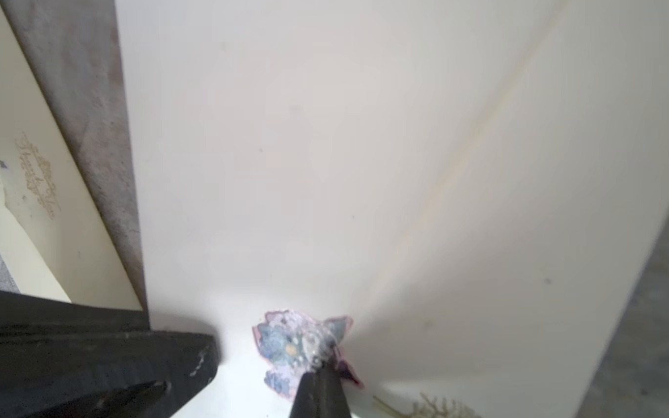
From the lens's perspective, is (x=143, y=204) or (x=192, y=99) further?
(x=143, y=204)

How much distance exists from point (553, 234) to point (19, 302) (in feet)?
0.431

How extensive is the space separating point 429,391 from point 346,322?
2.5cm

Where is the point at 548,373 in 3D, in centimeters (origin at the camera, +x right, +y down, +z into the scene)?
(4.4, 3.2, 7.2)

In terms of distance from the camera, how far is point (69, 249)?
0.457 feet

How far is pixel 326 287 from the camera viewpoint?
0.287 ft

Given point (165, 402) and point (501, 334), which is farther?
point (165, 402)

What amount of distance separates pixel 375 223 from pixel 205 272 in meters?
0.059

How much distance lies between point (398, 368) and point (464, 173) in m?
0.049

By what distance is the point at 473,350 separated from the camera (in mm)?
77

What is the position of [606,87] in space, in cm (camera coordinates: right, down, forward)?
(4.3, -1.8, 5.6)

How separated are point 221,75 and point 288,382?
86 millimetres

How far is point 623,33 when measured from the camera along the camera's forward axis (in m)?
0.053

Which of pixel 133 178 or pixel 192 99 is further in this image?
pixel 133 178

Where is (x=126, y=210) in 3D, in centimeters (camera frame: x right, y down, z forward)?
(-8.0, 0.1, 12.1)

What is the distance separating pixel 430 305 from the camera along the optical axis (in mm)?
78

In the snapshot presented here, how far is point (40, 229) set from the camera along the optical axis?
5.70 inches

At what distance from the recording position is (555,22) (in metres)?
0.055

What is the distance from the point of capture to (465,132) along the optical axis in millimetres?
65

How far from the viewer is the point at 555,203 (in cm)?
6.3

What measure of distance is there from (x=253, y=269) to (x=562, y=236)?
7.4cm
